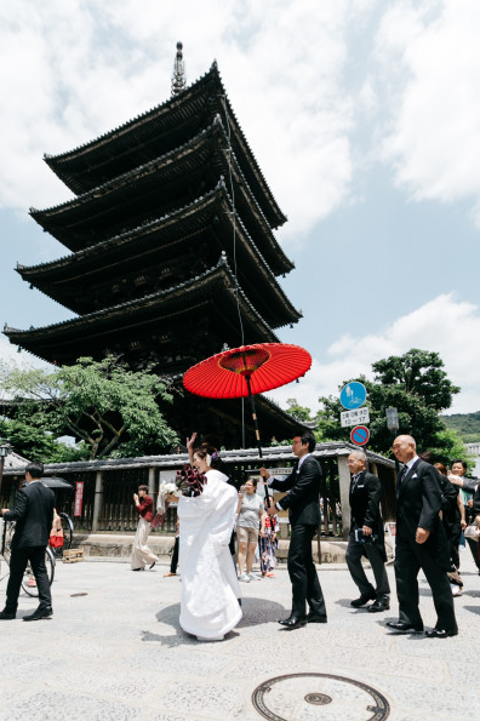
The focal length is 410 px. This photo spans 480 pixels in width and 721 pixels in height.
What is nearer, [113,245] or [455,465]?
[455,465]

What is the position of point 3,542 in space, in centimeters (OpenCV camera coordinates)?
(-342, 263, 589)

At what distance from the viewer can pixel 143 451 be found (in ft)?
42.7

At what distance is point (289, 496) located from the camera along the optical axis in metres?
3.98

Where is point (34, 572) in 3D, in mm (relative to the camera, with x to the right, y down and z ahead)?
(-2211, 2287, 4384)

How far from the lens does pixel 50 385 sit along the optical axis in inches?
465

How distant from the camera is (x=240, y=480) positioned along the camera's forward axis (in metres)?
9.87

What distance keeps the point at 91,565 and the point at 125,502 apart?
1908mm

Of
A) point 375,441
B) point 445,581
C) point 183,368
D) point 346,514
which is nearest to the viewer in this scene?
point 445,581

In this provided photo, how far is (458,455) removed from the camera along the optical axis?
3257cm

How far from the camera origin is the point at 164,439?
12.3 metres

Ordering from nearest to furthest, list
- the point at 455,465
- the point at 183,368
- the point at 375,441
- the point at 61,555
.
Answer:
the point at 455,465, the point at 61,555, the point at 183,368, the point at 375,441

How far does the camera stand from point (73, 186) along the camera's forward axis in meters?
21.0

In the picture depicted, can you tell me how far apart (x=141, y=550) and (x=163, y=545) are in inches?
63.1

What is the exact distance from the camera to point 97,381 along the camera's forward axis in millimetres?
11444

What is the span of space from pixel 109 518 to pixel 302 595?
8331mm

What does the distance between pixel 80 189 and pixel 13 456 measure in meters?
13.4

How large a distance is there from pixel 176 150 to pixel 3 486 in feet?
43.8

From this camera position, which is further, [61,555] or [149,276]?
[149,276]

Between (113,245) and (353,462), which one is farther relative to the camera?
(113,245)

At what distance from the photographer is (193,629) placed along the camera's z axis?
3406mm

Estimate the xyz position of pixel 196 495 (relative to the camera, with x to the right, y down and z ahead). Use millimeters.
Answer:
(-385, 1209, 3657)

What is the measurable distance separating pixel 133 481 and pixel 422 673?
9.09 metres
